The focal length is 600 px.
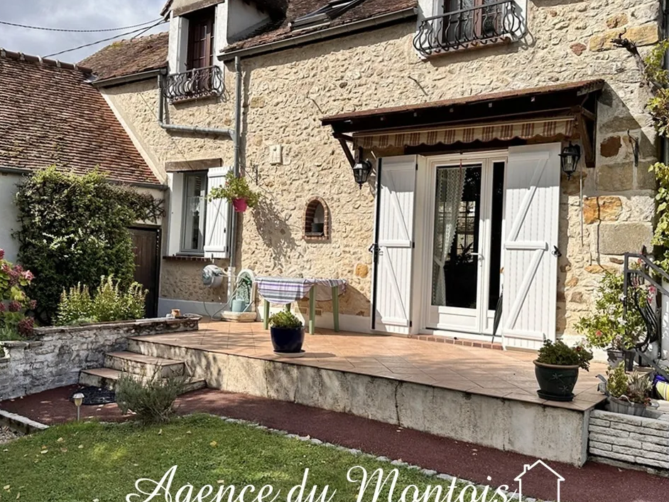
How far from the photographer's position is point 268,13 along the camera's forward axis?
1235cm

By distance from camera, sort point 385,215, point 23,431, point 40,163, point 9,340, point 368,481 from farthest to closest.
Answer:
point 40,163 > point 385,215 > point 9,340 > point 23,431 > point 368,481

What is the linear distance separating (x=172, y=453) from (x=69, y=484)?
2.78ft

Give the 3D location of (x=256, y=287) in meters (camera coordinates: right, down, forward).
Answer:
(-1.43, 0.67, 11.08)

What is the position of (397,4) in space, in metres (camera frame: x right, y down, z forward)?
(1.00, -3.91, 9.51)

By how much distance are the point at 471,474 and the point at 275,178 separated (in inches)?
279

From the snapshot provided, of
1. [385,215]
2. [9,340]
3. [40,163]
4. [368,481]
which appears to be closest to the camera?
[368,481]

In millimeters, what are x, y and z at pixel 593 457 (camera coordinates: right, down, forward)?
(2198, 1750, 5162)

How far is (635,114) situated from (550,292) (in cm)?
242

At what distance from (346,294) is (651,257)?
451 centimetres

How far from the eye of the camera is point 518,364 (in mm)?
7106

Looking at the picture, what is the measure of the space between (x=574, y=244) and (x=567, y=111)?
1.69 m

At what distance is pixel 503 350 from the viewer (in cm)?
812

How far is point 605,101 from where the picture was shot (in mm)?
7534

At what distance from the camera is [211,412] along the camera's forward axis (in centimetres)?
659

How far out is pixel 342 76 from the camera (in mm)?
10007

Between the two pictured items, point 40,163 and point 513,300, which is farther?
point 40,163

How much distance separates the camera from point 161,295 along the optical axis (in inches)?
494

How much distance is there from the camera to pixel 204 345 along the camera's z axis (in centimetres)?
817

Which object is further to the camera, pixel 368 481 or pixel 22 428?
pixel 22 428

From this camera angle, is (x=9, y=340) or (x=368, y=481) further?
(x=9, y=340)

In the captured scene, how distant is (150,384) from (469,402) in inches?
128

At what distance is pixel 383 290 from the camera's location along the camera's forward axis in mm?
9352
